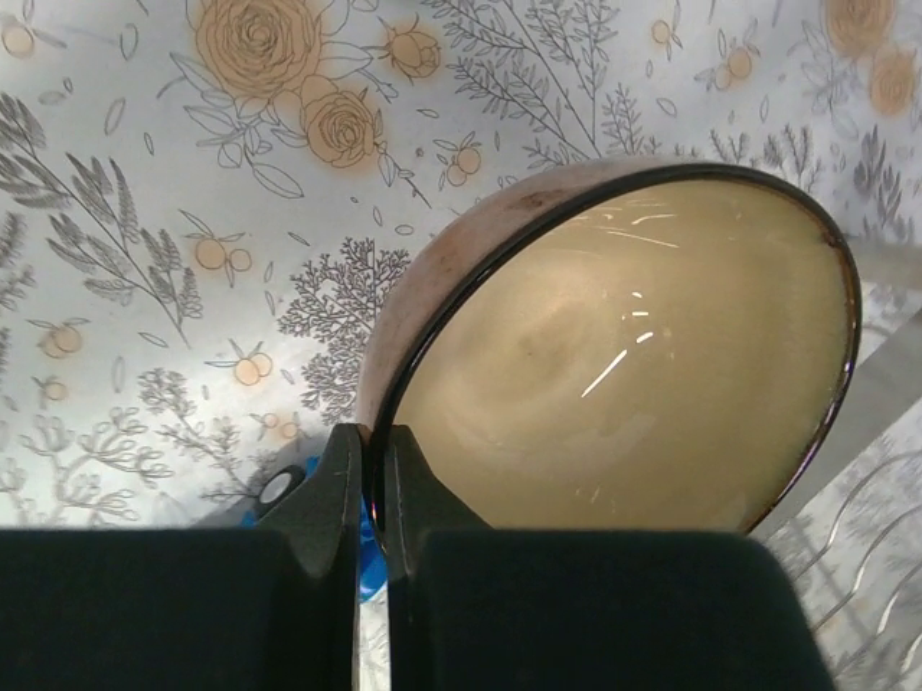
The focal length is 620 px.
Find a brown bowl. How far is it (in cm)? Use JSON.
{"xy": [510, 324], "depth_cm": 18.5}
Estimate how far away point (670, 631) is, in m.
0.031
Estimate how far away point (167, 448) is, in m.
0.243
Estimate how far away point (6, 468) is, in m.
0.229
